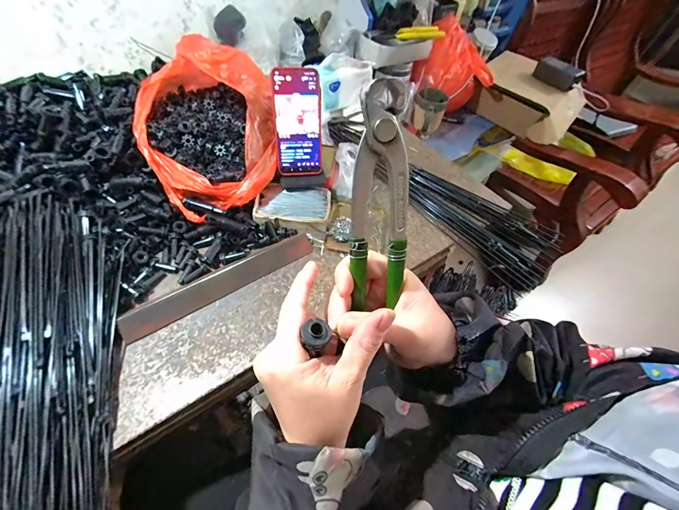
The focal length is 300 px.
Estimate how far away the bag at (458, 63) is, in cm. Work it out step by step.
Edges: (438, 20), (486, 87)
Physical size across the line of sight ≈ 23.0 cm
Size in the image = √((486 − 438)² + (87 − 20)²) = 82 px
Depth = focal length × physical size / size in the image = 300 × 23.0 / 82 = 84.1 cm
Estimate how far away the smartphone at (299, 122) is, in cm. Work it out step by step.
Edges: (295, 67), (303, 175)
Physical size across the line of sight ≈ 18.1 cm
Size in the image = √((303 − 295)² + (175 − 67)²) = 108 px
Depth = focal length × physical size / size in the image = 300 × 18.1 / 108 = 50.3 cm
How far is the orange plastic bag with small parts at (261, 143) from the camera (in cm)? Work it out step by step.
Edges: (199, 34), (199, 223)
Physical size across the line of sight ≈ 31.5 cm
Size in the image = 223 − 34 = 189 px
Depth = focal length × physical size / size in the image = 300 × 31.5 / 189 = 50.0 cm
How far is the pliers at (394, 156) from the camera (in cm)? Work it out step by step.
Edges: (394, 78), (388, 308)
Physical size across the line of sight ≈ 14.8 cm
Size in the image = √((394 − 388)² + (308 − 78)²) = 230 px
Depth = focal length × physical size / size in the image = 300 × 14.8 / 230 = 19.3 cm
